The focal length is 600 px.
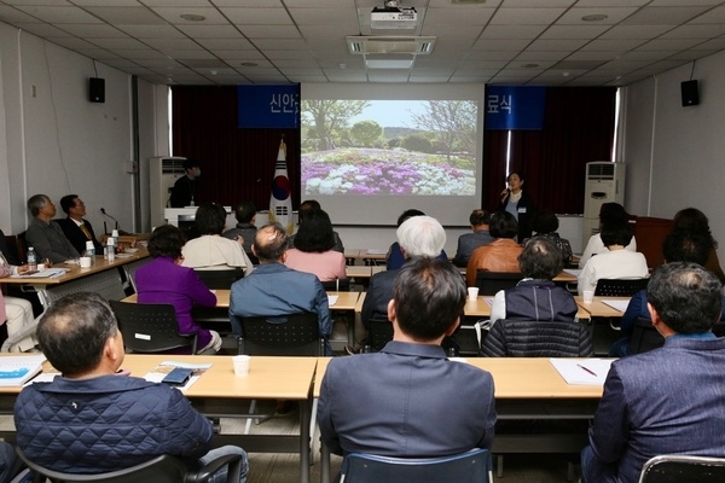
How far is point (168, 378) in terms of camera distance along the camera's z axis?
2.29 m

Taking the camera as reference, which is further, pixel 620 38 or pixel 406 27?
pixel 620 38

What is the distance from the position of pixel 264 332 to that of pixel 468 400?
1881 mm

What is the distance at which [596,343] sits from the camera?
416 cm

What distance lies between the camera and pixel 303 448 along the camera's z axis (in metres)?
2.52

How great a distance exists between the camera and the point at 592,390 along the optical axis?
2234mm

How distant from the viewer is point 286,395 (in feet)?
7.10

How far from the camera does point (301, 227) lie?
14.3ft

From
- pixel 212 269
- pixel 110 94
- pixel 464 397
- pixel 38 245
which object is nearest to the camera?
pixel 464 397

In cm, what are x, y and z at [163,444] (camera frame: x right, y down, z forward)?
(-56, 57, 167)

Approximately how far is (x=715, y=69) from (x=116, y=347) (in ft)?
24.1

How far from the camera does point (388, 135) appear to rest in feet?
31.0

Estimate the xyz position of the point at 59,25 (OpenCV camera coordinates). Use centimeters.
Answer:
(-299, -213, 589)

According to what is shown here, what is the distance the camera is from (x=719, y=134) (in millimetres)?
6812

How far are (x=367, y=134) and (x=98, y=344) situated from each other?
8029mm

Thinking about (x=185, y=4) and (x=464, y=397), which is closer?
(x=464, y=397)

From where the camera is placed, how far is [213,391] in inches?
86.6

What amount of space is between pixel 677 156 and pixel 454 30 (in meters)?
3.83

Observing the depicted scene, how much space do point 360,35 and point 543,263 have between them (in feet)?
13.4

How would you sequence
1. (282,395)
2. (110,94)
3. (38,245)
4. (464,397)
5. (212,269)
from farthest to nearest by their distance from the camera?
(110,94)
(38,245)
(212,269)
(282,395)
(464,397)

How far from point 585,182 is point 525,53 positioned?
129 inches

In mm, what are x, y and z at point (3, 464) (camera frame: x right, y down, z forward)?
(-1126, 698, 1869)

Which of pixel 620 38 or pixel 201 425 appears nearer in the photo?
pixel 201 425
